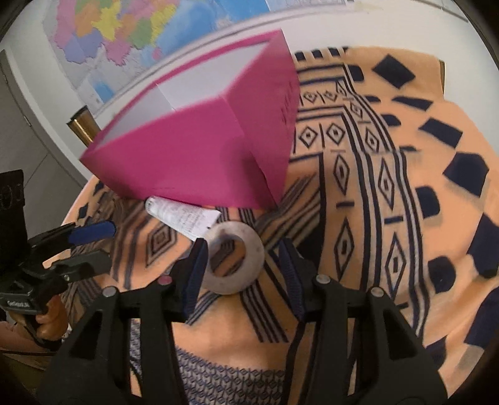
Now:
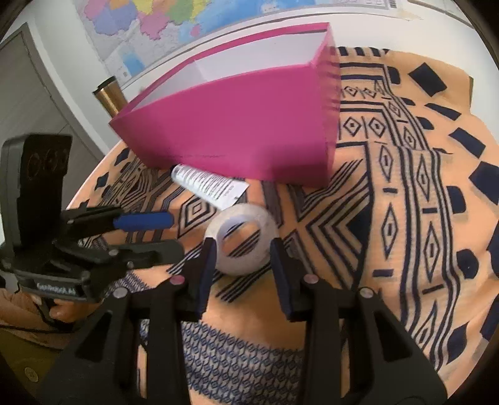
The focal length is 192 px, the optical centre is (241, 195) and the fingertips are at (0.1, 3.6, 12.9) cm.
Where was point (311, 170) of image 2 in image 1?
[255, 195]
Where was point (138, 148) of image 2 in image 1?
[110, 180]
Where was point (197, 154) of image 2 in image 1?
[167, 184]
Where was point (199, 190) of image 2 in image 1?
[172, 221]
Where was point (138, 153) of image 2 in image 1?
[110, 185]
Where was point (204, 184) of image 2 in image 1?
[177, 215]
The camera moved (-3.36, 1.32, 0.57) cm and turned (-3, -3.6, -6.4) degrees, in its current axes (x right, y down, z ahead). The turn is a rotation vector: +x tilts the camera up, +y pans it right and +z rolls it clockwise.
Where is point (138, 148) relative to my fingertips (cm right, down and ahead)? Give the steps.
Match in image 1: (110, 180)
Lens distortion: too large to triangulate
Depth by eye ≈ 24.7 cm
Right of the camera ≈ -15.2 cm
Down from the camera ≈ -7.0 cm
Offset = (right, down, depth) - fingertips = (-15.2, -7.0, 24.7) - (0.1, 3.6, 12.9) = (-15.3, -10.6, 11.8) cm
Between the fingers? no
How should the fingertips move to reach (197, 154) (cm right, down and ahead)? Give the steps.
Match in image 1: (167, 184)
Lens distortion: too large to triangulate
Depth by eye ≈ 19.3 cm
Right of the camera ≈ -4.6 cm
Down from the camera ≈ -4.3 cm
Offset = (right, down, depth) - fingertips = (-4.6, -4.3, 19.3) - (0.1, 3.6, 12.9) = (-4.7, -7.9, 6.4) cm
Between the fingers? no
